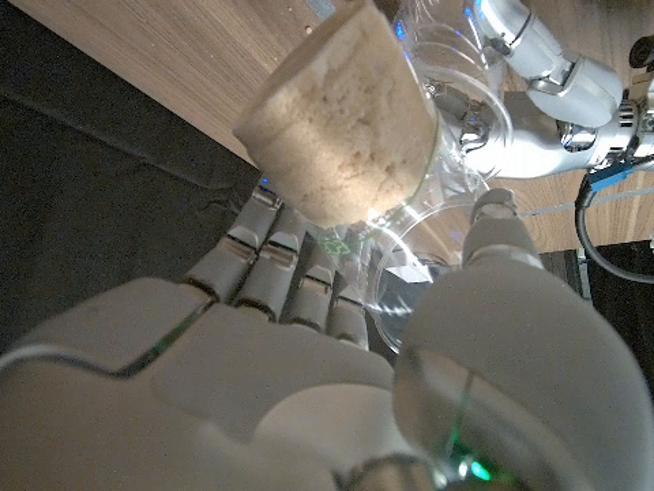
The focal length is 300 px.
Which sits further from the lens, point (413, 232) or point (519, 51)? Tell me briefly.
The more distant is point (519, 51).
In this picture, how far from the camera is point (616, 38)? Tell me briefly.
Around 28.1 centimeters.
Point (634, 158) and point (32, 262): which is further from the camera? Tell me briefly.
My answer is point (32, 262).
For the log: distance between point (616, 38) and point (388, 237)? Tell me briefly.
Roughly 35.2 centimeters in a straight line.
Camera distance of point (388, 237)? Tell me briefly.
The depth is 11.3 centimeters.
